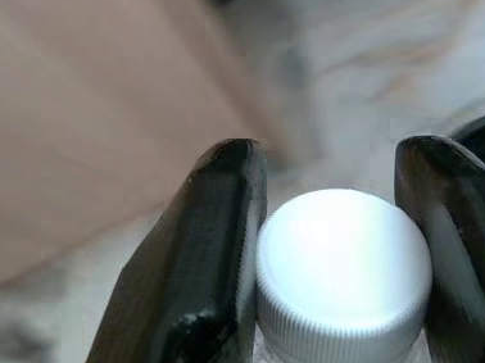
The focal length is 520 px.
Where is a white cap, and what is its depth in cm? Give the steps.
Location: (343, 258)
Endpoints: (258, 287), (429, 287)
Size in pixels = 429 - 258 = 171 px
Actual size ~ 2.4 cm
Depth = focal length * actual size / size in pixels = 520 * 2.4 / 171 = 7.3 cm
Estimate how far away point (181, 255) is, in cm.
6.2
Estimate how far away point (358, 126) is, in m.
0.805
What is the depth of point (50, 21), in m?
0.384
